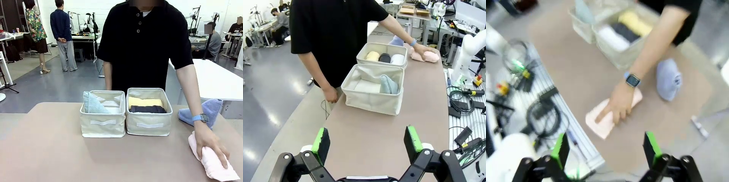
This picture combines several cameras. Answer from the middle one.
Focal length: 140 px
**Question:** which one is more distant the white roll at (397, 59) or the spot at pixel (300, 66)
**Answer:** The spot at pixel (300, 66).

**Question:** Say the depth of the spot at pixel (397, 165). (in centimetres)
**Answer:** 49.0 centimetres.

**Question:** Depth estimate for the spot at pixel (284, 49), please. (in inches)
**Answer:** 132.5 inches.

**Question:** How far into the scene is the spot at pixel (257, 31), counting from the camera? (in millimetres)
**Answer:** 3238 millimetres.

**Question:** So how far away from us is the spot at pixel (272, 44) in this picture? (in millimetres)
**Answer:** 3634 millimetres.

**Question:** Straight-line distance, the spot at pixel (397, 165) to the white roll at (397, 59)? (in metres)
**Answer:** 0.605 metres.

